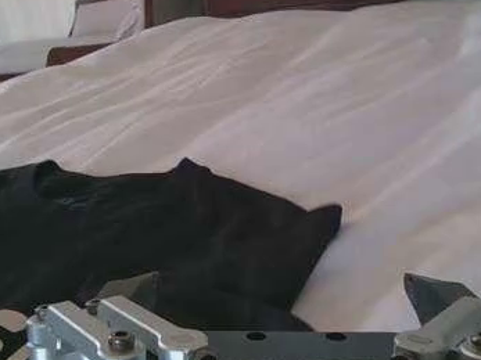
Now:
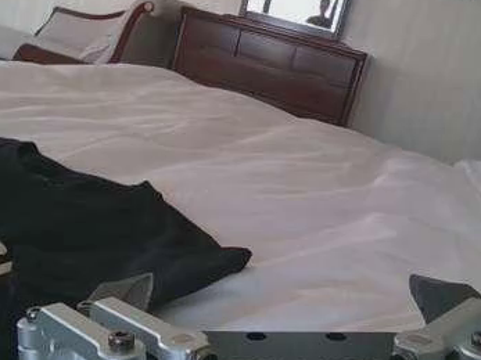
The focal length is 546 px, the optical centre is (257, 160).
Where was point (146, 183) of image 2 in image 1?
[185, 161]
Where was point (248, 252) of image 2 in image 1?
[337, 207]
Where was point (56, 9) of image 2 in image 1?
[77, 2]
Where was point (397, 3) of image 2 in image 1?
out of view
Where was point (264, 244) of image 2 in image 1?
[354, 184]
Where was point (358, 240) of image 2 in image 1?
[471, 133]
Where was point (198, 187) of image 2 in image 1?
[253, 139]
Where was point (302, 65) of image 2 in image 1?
out of view
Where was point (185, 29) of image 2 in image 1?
out of view
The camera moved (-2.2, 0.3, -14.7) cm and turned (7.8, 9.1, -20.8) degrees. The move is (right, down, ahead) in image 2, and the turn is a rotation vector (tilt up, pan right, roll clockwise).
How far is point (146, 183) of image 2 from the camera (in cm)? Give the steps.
Match in image 1: (185, 161)
Lens distortion: small
Corrected for the turn = (185, 161) rotated by (-7.8, -9.1, 20.8) degrees = (86, 193)
Shift in x = 86 − 146 = -60 px
Pixels from centre = 86 − 257 = -171 px
Depth = (focal length × move right − pixels from centre × move ahead) ÷ shift = (546 × (-2.2) − (-171) × (-14.7)) ÷ (-60) = (-1201.2 − 2513.7) ÷ (-60) = -3714.9 ÷ (-60) = 61.9 cm
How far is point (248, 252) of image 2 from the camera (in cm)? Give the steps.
Match in image 1: (337, 207)
Lens distortion: small
Corrected for the turn = (337, 207) rotated by (-7.8, -9.1, 20.8) degrees = (217, 291)
Shift in y = 291 − 252 = 39 px
Pixels from centre = 291 − 160 = 131 px
Depth = (focal length × move down − pixels from centre × move ahead) ÷ shift = (546 × 0.3 − 131 × (-14.7)) ÷ 39 = (163.8 − (-1925.7)) ÷ 39 = 2089.5 ÷ 39 = 53.6 cm
